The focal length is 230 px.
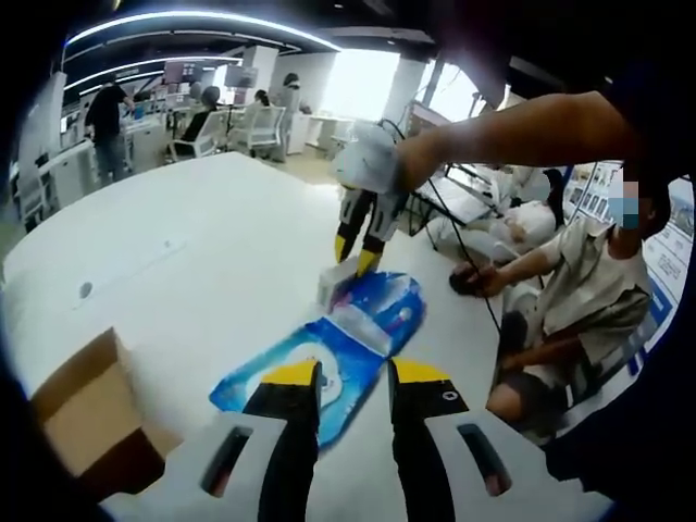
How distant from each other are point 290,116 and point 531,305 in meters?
3.444

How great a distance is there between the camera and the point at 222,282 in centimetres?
32.1

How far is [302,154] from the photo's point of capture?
3.858 meters

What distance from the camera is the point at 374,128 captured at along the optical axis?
222 millimetres

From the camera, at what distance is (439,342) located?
341mm

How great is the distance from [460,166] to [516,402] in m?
1.440

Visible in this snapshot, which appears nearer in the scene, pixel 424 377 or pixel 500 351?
pixel 424 377

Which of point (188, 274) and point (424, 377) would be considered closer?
point (424, 377)

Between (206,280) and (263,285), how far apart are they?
10.1 cm

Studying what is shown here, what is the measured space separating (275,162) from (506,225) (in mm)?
3224

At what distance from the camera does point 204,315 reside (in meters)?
0.264

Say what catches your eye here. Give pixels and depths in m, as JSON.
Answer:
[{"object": "white table", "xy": [185, 261], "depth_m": 0.325}]

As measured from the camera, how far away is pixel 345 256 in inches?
13.86

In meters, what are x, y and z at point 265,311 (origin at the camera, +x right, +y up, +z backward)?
(-0.130, -0.076, -0.305)

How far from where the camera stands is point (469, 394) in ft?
0.878

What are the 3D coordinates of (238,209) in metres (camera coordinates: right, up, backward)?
(-0.287, 0.120, -0.498)

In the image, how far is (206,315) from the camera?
0.872ft
